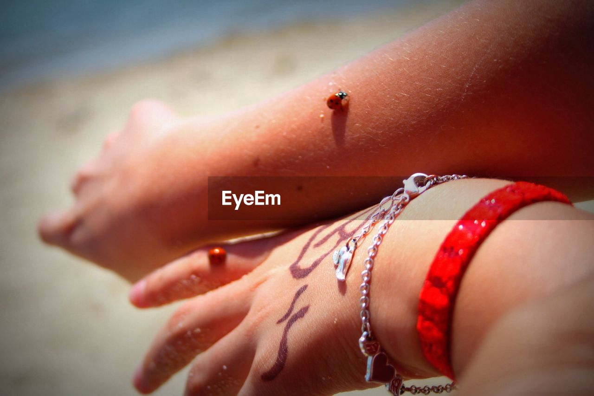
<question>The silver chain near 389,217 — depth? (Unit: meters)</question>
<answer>0.187</answer>
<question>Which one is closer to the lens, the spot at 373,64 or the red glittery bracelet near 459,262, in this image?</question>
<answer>red glittery bracelet near 459,262</answer>
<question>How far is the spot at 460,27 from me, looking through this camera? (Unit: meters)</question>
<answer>0.202</answer>
